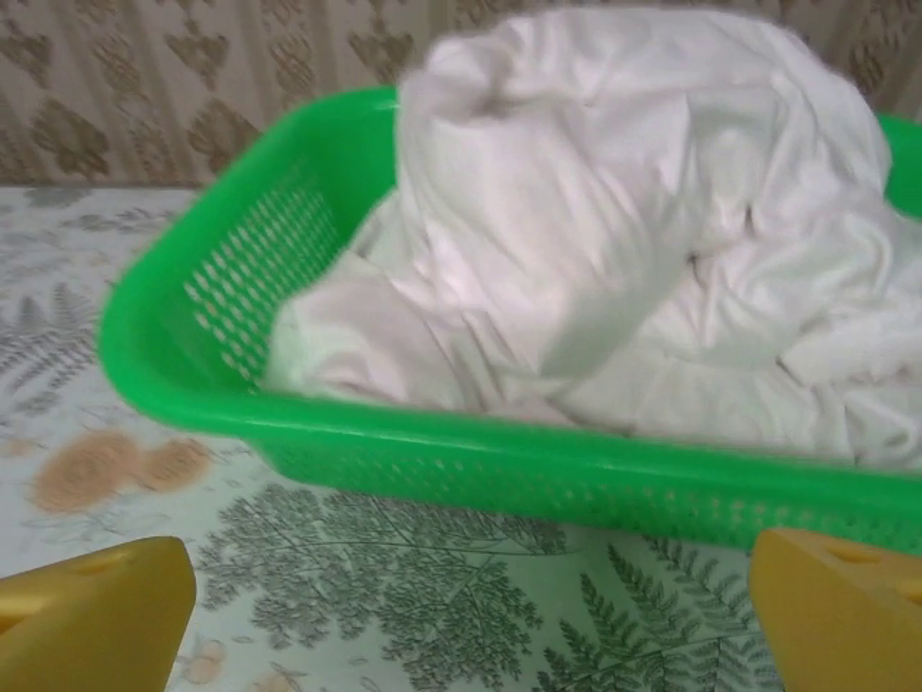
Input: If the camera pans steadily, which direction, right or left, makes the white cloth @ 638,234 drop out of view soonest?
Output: left
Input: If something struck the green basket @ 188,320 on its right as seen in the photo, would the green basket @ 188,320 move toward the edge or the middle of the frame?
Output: the edge
